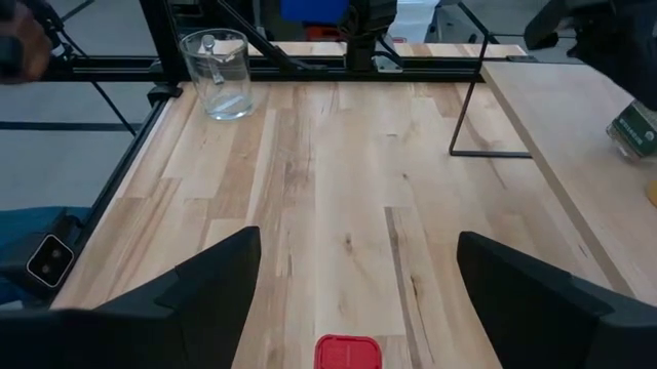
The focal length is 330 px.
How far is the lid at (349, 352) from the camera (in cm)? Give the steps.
Physical span ≈ 4.7 cm
Opposite edges: (315, 352), (380, 352)
Span in pixels = 380 − 315 = 65 px
Distance from the camera = focal length × physical span / span in pixels = 330 × 4.7 / 65 = 23.9 cm
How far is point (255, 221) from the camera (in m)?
0.422
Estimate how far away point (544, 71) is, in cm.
40.8
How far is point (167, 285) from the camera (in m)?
0.066
